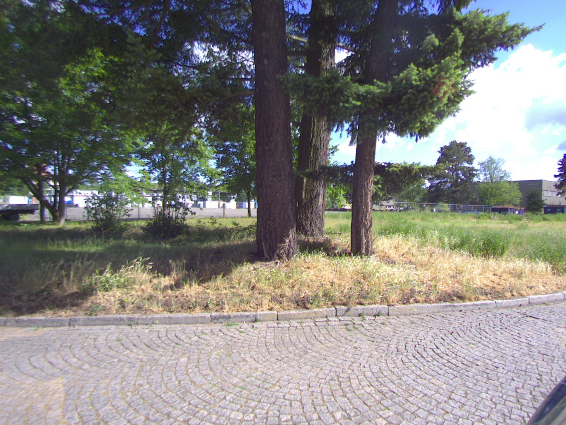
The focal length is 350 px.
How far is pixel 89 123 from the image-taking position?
7946mm

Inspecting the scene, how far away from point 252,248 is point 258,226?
0.77 m

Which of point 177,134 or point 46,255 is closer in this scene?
point 177,134

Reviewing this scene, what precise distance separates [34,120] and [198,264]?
56.7ft

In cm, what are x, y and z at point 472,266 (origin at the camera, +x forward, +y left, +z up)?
(694, -376, -103)

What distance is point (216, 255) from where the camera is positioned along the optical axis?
7085mm

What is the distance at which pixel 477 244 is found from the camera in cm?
1026

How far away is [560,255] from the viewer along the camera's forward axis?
789cm

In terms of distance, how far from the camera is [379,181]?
7934 mm

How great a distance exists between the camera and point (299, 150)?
392 inches

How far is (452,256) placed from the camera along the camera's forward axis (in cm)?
896

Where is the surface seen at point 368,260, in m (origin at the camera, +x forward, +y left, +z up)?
(6.45, -1.57, -0.85)

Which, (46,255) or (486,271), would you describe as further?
(46,255)

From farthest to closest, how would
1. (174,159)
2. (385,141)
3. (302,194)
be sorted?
(174,159), (302,194), (385,141)

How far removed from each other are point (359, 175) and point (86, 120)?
660 cm

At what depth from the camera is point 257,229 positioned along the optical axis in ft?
22.3

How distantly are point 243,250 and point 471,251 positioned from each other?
7.15 m

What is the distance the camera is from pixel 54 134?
1594 centimetres

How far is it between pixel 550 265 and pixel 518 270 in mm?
1196

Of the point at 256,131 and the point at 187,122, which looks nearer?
the point at 187,122

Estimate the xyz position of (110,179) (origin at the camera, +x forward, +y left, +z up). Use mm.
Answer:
(20557, 10005, 1835)

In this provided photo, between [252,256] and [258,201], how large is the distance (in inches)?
40.5

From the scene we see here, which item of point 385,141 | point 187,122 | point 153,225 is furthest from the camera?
point 153,225
